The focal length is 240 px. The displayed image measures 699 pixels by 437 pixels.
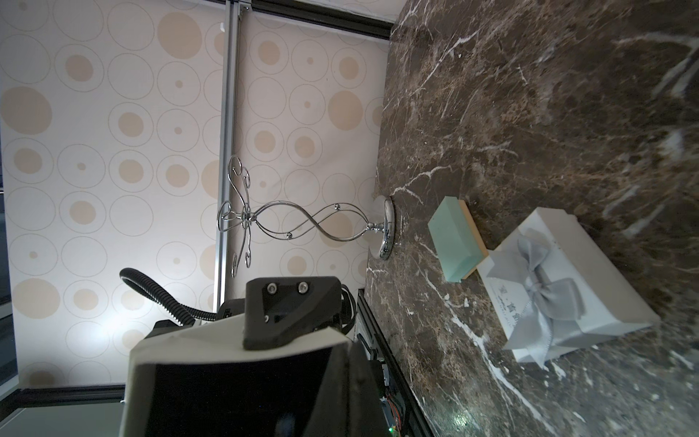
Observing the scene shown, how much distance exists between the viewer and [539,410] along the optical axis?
0.194 metres

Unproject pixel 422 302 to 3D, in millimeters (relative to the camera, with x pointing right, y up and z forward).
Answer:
(118, -125, 388)

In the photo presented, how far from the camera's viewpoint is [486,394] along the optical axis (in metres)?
0.249

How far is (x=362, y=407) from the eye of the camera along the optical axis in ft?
0.210

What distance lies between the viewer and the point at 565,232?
0.161 m

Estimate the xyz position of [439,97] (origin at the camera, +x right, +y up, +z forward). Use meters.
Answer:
(0.142, 0.173, 0.378)

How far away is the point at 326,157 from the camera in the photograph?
0.731m

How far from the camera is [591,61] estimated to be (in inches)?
6.88

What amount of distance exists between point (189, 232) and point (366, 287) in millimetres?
528

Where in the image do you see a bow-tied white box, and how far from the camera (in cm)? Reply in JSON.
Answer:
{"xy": [560, 284], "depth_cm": 14.7}

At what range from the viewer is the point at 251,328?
0.115 m

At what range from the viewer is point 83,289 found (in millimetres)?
678

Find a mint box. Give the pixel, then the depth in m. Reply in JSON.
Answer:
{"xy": [453, 241], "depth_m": 0.270}

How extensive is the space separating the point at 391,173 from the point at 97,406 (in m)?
1.034

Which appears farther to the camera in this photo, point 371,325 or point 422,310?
point 371,325

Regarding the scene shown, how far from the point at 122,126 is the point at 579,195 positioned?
91.7cm

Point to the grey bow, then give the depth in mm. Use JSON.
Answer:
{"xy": [537, 280], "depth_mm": 159}

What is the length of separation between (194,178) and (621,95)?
0.800 m

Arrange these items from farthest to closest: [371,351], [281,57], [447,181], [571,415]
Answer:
[281,57], [371,351], [447,181], [571,415]
